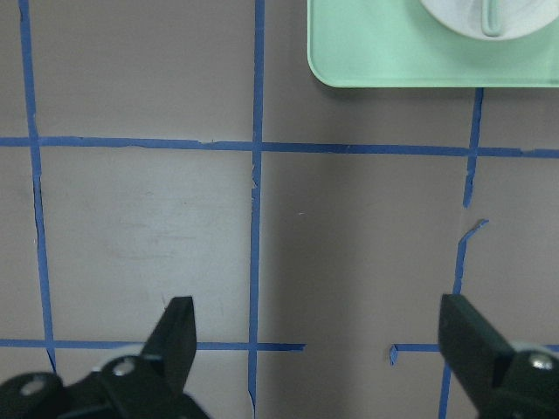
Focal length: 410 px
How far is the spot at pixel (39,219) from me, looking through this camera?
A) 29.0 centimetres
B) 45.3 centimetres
B
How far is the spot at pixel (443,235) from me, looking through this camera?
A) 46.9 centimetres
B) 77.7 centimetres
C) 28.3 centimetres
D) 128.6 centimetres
A
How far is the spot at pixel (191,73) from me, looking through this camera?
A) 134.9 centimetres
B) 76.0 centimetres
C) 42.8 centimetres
C
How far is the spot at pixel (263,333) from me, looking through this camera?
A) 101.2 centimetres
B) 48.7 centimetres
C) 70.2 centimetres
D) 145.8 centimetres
B
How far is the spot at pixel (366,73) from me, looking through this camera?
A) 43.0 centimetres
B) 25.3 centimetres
A
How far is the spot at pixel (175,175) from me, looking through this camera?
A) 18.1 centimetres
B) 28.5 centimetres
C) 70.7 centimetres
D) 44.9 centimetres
D
